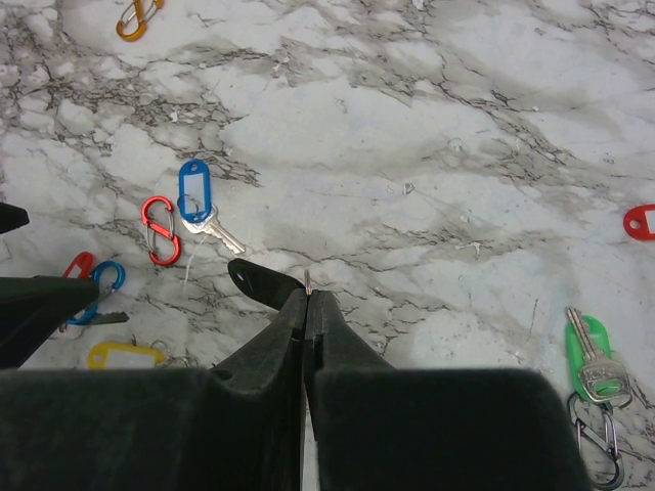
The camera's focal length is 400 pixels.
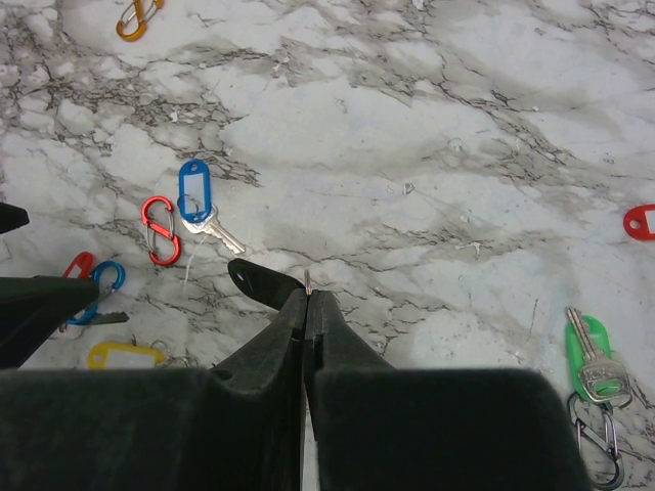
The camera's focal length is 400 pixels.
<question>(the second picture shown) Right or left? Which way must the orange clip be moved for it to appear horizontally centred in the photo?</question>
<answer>right</answer>
